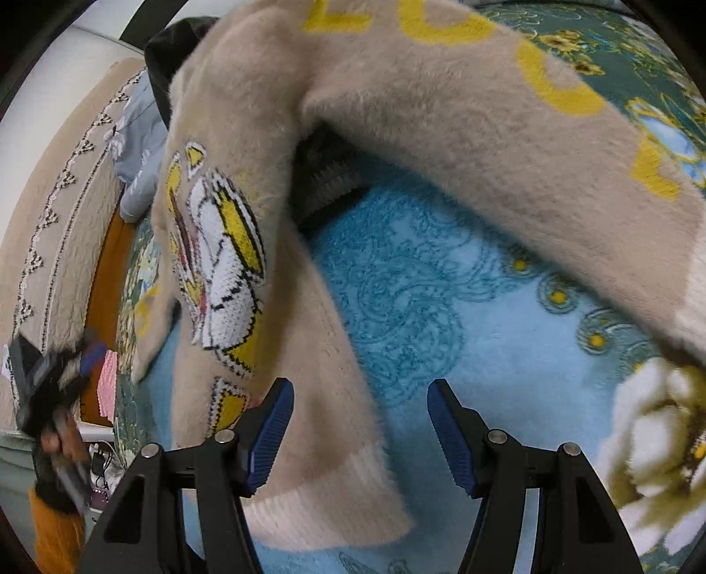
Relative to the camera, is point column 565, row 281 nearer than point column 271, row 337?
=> yes
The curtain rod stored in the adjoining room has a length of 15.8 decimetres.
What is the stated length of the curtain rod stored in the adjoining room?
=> 15.8 decimetres
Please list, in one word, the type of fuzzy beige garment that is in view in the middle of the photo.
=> Sweater
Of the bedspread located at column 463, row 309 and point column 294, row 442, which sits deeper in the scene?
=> point column 294, row 442
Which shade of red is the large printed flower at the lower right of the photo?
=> The large printed flower at the lower right is not red but a creamy white.
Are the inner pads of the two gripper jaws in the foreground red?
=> No, they are blue.
